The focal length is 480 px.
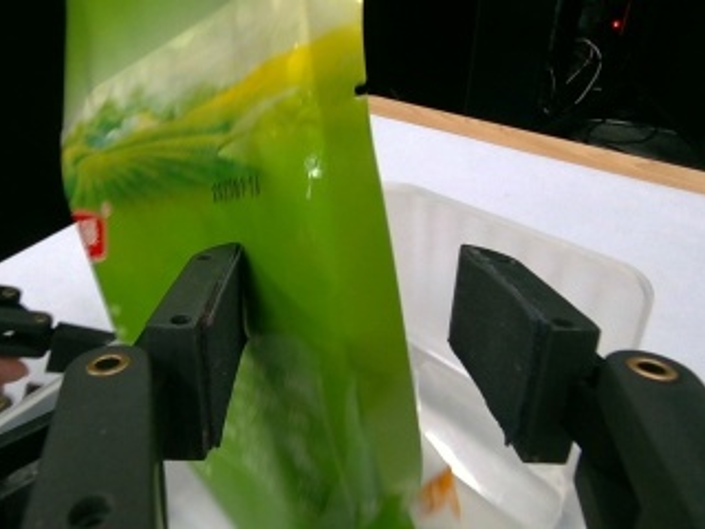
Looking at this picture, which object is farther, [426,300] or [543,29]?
[543,29]

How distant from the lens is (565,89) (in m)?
1.611

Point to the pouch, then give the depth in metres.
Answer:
(283,274), 0.092 metres

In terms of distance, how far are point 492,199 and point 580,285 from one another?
193 mm

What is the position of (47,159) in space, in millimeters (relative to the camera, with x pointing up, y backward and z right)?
(204, -874, -592)

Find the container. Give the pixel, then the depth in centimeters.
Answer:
[571,274], 18.3 centimeters

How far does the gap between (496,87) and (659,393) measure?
1.440 metres

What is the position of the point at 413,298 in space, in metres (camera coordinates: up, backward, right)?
(-0.018, -0.254, 0.031)

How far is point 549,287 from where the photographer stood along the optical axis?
0.293ft

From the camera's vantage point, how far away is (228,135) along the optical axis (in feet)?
0.312

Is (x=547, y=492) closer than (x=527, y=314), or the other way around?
(x=527, y=314)

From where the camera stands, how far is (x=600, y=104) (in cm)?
165.2

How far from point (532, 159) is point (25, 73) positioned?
33.71 inches

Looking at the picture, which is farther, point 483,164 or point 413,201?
point 483,164

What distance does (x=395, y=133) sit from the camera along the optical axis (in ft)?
1.518

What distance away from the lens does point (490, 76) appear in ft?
4.388

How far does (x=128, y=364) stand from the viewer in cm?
6.4

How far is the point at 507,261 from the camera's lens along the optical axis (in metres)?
0.100

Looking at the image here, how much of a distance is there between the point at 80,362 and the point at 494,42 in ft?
4.645
